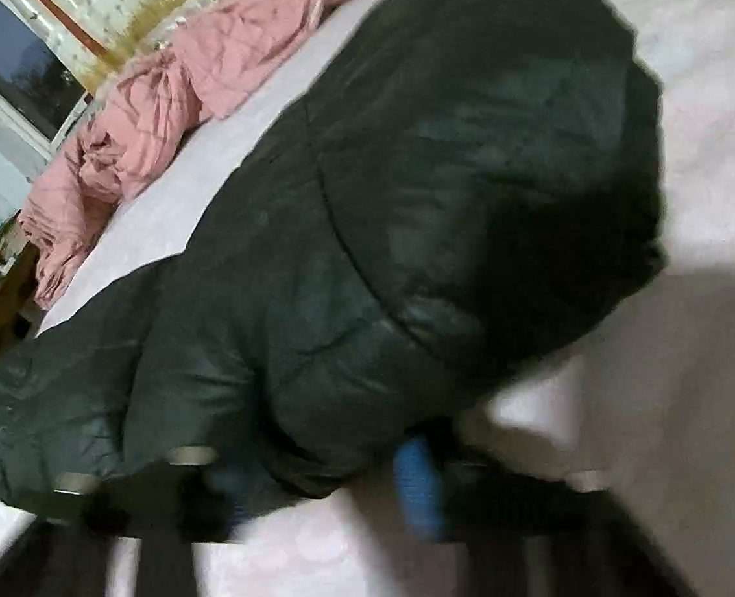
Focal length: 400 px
By how much does the camera's distance to point (12,235) exceed its distance to point (67,281) in centimetres?
Answer: About 31.3 cm
How far are point (67,281) and point (84,112) from each other in centimetres?
Answer: About 77.3 cm
Quick one: depth of point (347,329) in centimetres?
Answer: About 8.4 cm
